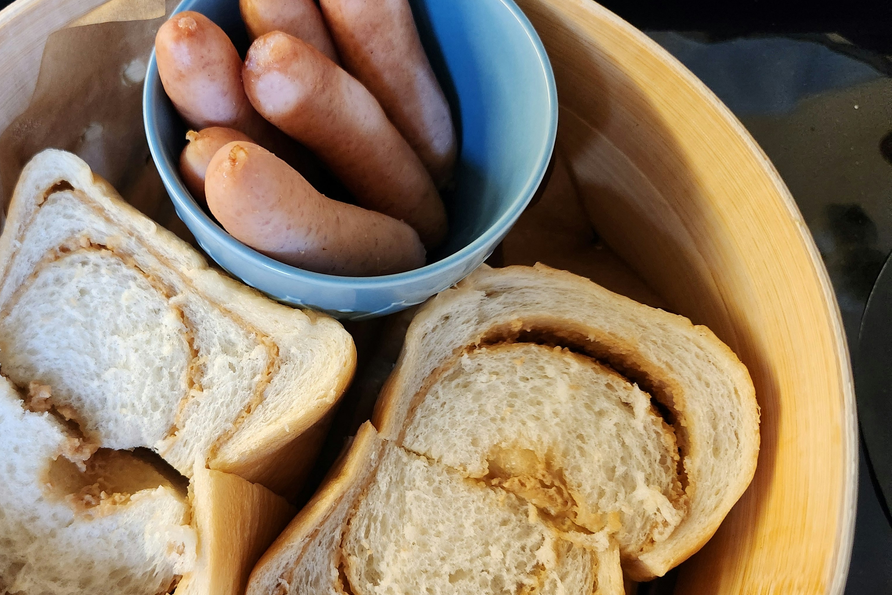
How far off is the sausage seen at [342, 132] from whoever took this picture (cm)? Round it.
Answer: about 23 cm
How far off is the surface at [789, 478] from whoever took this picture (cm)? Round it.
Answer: about 24 cm
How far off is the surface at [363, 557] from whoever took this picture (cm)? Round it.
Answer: about 26 cm
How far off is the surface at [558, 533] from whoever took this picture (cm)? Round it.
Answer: about 26 cm
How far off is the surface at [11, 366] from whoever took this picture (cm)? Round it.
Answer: about 27 cm
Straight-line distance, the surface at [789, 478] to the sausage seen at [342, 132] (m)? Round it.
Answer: about 0.15 m
